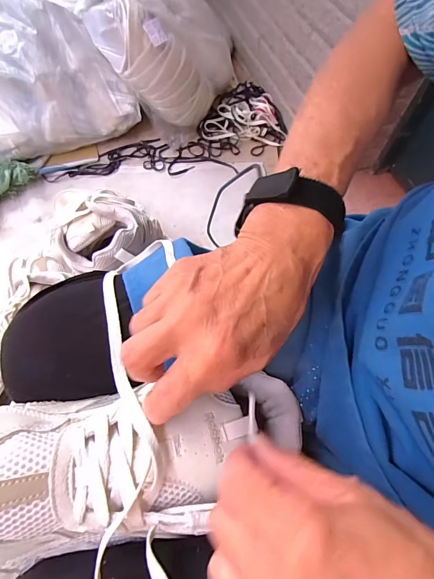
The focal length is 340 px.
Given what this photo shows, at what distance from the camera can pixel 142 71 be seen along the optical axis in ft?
2.599

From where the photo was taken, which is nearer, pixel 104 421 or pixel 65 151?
pixel 104 421

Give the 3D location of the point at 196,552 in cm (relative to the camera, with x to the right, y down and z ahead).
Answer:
(-1.3, 15.5, 21.8)

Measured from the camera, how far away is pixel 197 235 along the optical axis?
0.802m

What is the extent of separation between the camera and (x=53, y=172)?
0.881 meters

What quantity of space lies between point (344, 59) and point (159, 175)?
0.714 metres

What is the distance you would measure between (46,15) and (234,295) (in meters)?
1.012

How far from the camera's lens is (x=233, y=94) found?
99.0 centimetres

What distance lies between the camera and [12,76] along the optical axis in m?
0.783

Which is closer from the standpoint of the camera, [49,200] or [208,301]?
[208,301]

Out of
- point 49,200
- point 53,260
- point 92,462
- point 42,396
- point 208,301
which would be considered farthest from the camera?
point 49,200

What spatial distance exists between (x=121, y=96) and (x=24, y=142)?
0.925 ft

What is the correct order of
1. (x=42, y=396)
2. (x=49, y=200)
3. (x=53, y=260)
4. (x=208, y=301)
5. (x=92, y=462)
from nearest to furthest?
1. (x=208, y=301)
2. (x=92, y=462)
3. (x=42, y=396)
4. (x=53, y=260)
5. (x=49, y=200)

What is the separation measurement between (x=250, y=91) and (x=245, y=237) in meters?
0.958

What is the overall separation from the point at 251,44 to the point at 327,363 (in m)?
1.071

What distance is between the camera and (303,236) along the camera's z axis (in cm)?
20.5

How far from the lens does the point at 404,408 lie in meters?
0.202

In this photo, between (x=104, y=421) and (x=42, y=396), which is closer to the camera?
(x=104, y=421)

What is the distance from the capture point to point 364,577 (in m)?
0.133

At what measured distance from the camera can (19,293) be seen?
19.80 inches

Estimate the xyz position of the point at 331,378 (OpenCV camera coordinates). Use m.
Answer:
(0.084, 0.064, 0.259)

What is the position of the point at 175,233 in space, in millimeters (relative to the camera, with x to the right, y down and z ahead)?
(-100, -137, 796)

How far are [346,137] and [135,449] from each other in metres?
0.241
